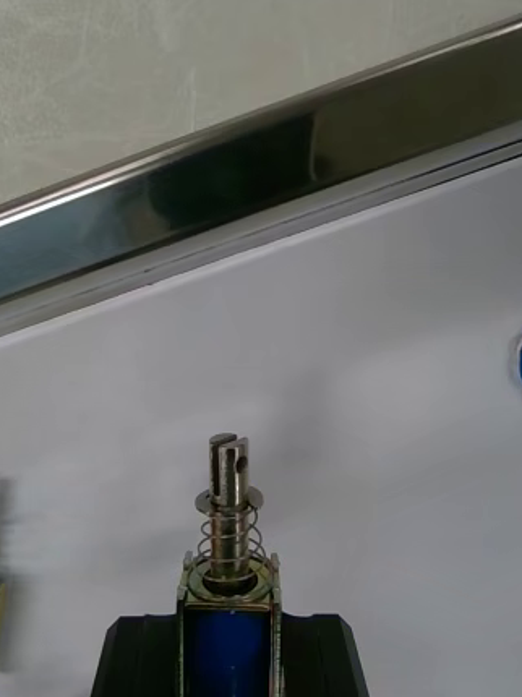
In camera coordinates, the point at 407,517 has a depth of 132 millimeters.
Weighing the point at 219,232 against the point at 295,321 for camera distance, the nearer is the point at 219,232.
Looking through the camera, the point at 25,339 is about 113 millimeters away.
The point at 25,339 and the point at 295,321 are 49 millimeters apart.
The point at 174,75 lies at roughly 104 millimeters from the camera.
